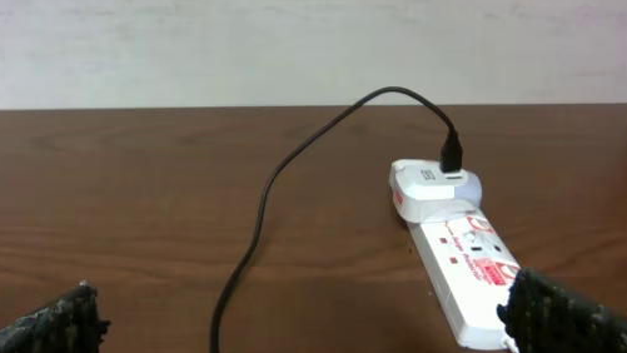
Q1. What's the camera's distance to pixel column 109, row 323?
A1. Its depth is about 26.0 cm.

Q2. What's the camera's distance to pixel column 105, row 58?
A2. Its depth is about 55.7 cm.

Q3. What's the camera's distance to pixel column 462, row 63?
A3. Its depth is about 60.2 cm.

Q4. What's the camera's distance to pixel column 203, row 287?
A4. Its depth is about 31.1 cm.

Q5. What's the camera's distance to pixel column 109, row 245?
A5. Its depth is about 34.7 cm.

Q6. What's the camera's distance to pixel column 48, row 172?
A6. Its depth is about 44.5 cm.

